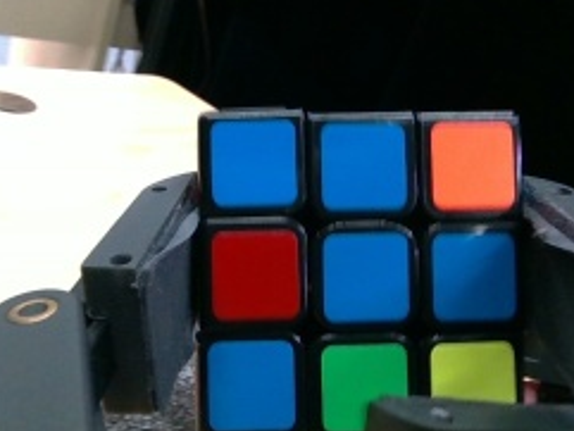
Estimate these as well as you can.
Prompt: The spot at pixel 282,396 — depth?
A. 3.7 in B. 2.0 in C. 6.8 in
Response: A. 3.7 in

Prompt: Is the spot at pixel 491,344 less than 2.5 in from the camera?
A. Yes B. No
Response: B. No

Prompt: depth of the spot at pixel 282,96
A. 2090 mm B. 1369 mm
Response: B. 1369 mm

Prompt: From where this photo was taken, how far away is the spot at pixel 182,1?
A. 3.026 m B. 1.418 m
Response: B. 1.418 m

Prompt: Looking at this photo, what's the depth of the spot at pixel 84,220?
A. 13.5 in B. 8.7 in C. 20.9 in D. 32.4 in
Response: A. 13.5 in

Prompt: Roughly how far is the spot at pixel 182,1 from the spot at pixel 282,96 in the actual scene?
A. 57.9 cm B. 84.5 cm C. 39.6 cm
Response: C. 39.6 cm

